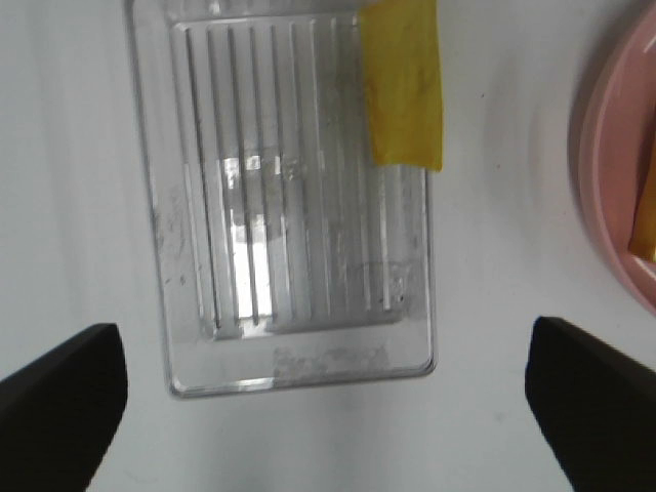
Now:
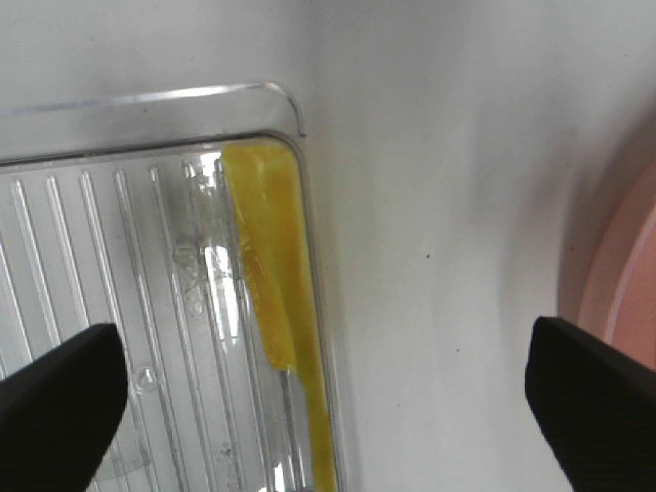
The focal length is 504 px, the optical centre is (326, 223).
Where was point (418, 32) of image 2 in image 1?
out of view
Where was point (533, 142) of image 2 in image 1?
[555, 21]
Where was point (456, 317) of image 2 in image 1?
[499, 141]
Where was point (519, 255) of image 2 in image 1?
[543, 99]
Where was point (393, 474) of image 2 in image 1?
[450, 254]
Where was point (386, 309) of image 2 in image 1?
[453, 132]
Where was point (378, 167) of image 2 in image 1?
[454, 32]
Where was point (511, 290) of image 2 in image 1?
[537, 124]
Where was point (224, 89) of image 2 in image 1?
out of view
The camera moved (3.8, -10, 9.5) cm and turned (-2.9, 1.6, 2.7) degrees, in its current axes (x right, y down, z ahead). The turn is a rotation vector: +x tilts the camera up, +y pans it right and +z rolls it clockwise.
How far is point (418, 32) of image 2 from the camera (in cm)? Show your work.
Match in image 1: out of view, so can't triangulate
Depth by eye ≈ 16.7 cm
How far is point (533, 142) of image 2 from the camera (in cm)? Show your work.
Match in image 1: (555, 21)
Lens distortion: small
With the camera's turn undone = (555, 21) rotated by (2.9, -1.6, -2.7) degrees = (533, -17)
Shift in y = -17 − 142 = -159 px
Pixels from centre = -17 − 223 = -240 px
Depth = (focal length × move down − pixels from centre × move ahead) ÷ shift = (504 × (-10) − (-240) × 9.5) ÷ (-159) = (-5040 − (-2280)) ÷ (-159) = -2760 ÷ (-159) = 17.4 cm
